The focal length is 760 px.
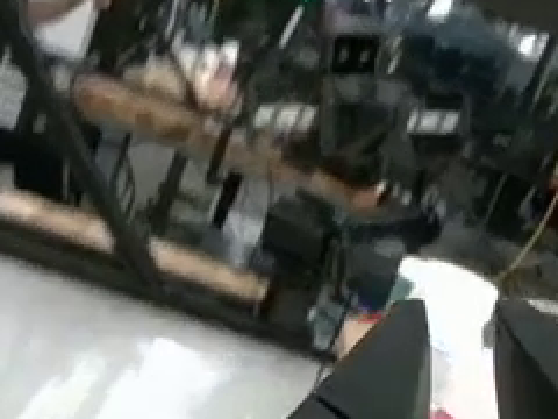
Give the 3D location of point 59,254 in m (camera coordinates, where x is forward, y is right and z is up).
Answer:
(0.828, -0.222, -0.047)

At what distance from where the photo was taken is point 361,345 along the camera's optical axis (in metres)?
0.091

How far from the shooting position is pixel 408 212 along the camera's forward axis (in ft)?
2.277

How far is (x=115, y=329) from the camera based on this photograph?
0.760m

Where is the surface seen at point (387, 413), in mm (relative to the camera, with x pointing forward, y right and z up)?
(71, 10, -19)

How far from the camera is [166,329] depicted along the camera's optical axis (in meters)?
0.791

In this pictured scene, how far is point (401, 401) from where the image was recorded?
2.89 inches

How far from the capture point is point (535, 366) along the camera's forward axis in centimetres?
8.5

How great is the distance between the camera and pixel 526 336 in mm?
91

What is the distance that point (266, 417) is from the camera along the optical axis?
2.202 ft

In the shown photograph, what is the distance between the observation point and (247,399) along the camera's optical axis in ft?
2.279
